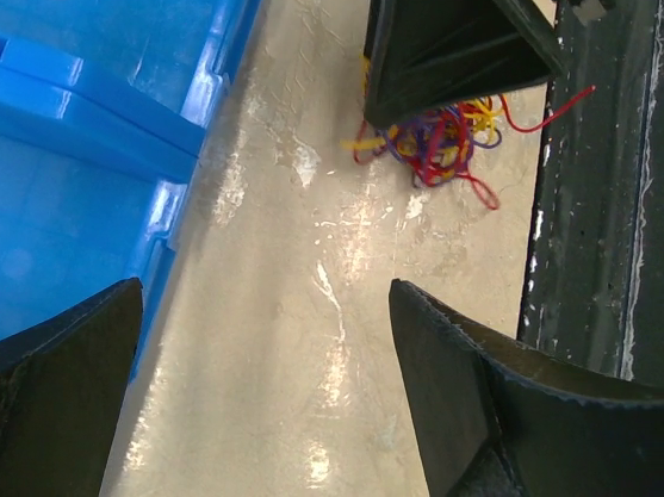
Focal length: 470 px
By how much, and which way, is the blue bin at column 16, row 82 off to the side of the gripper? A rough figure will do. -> left by 8 centimetres
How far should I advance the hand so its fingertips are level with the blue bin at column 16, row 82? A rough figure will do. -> about 5 centimetres
